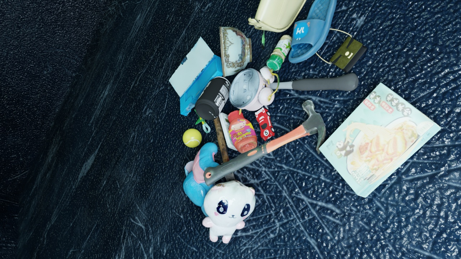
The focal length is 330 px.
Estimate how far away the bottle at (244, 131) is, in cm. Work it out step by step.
Edge pixels: (232, 111), (249, 150)
Actual span ~ 12.5 cm
Span in pixels = sqrt((249 - 232)**2 + (150 - 111)**2) = 43 px
Distance = focal length * actual span / span in pixels = 330 * 12.5 / 43 = 95.9 cm
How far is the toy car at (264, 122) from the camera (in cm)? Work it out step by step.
Edge pixels: (261, 107), (269, 138)
Actual span ~ 8.9 cm
Span in pixels = sqrt((269 - 261)**2 + (138 - 107)**2) = 32 px
Distance = focal length * actual span / span in pixels = 330 * 8.9 / 32 = 91.8 cm
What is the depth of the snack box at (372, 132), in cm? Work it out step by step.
Edge pixels: (411, 104), (340, 175)
Actual span ~ 20.6 cm
Span in pixels = sqrt((411 - 340)**2 + (175 - 104)**2) = 100 px
Distance = focal length * actual span / span in pixels = 330 * 20.6 / 100 = 68.0 cm
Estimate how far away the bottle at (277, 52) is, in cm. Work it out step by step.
Edge pixels: (290, 36), (270, 70)
Actual span ~ 11.0 cm
Span in pixels = sqrt((290 - 270)**2 + (70 - 36)**2) = 39 px
Distance = focal length * actual span / span in pixels = 330 * 11.0 / 39 = 93.1 cm
